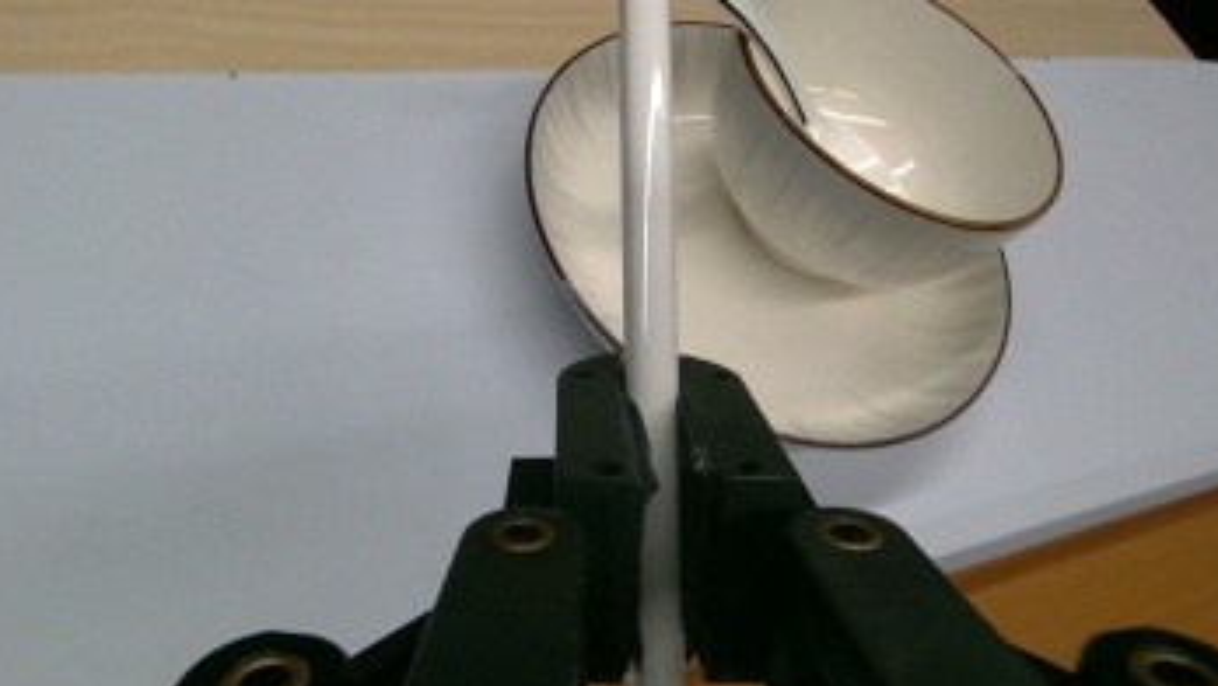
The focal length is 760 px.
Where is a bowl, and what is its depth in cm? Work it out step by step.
Position in the image: (883, 131)
Edge pixels: (715, 143), (1055, 143)
Size in pixels = 1055 - 715 = 340 px
Real size: about 11.5 cm
Depth = focal length * real size / size in pixels = 760 * 11.5 / 340 = 25.7 cm
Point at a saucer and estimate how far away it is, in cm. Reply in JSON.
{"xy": [862, 362], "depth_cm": 27.0}
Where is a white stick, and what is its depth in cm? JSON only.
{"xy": [649, 313], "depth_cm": 10.4}
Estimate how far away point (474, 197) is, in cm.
26.5
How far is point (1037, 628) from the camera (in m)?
0.248
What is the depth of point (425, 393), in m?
0.227
